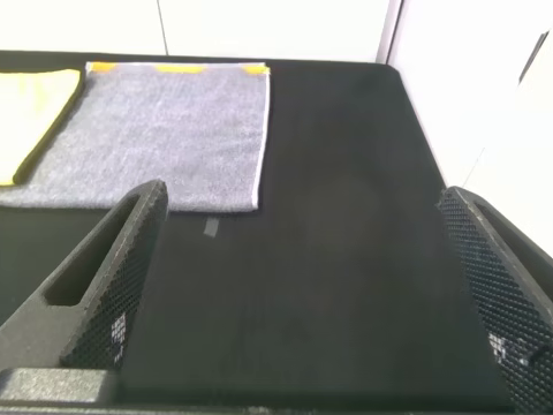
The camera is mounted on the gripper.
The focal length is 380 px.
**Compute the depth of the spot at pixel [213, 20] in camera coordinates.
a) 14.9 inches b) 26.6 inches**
b) 26.6 inches

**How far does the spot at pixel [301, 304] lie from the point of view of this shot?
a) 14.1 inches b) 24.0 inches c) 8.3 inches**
a) 14.1 inches

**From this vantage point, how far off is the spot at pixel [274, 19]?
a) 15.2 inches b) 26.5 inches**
b) 26.5 inches

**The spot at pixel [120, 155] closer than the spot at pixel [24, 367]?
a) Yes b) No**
b) No

